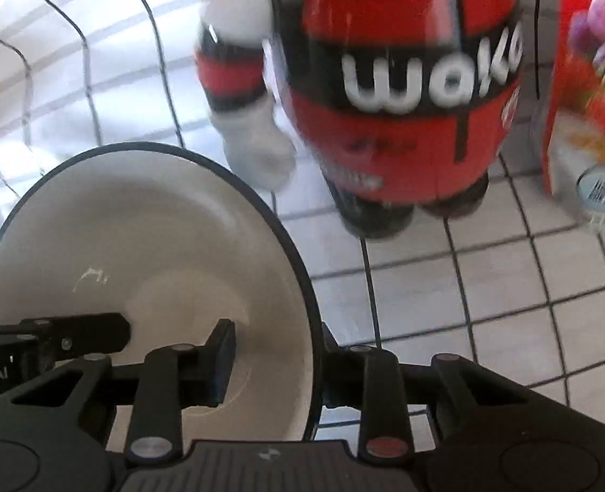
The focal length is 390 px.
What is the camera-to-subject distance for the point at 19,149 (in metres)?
0.20

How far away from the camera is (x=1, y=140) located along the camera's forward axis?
0.19 meters

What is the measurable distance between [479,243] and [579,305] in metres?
0.07

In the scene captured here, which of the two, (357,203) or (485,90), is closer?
(485,90)

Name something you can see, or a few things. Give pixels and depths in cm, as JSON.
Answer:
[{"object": "red-and-black figurine", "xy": [403, 88], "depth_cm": 10.1}]

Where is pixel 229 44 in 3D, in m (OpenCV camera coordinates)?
(-0.020, -0.057, 0.102)

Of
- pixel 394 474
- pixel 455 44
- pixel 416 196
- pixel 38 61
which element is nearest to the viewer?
pixel 394 474

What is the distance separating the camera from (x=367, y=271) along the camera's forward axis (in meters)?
0.21

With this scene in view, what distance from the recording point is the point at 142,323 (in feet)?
0.50

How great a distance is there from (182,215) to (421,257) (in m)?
0.13

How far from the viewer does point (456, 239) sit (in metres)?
0.20

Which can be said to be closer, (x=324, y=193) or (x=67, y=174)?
(x=67, y=174)

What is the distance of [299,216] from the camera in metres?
0.23

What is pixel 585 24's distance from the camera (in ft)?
0.25

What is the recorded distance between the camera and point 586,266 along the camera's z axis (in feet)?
0.59

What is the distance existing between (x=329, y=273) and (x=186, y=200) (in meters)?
0.10

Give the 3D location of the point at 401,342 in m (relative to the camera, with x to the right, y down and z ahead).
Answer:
(0.050, 0.048, 0.192)

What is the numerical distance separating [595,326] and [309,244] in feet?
0.55
